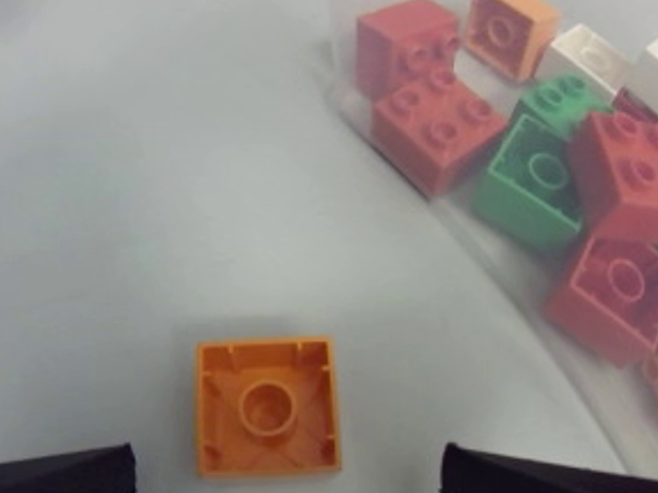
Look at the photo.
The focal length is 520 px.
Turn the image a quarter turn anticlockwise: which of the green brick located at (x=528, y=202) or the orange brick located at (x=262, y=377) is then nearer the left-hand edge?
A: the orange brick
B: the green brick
B: the green brick
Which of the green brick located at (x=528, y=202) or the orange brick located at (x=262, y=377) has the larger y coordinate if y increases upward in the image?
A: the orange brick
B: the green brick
B: the green brick
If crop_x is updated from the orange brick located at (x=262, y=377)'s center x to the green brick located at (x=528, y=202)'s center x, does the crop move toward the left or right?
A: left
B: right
B: right
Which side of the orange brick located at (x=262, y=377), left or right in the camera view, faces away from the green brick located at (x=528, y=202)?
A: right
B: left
B: left
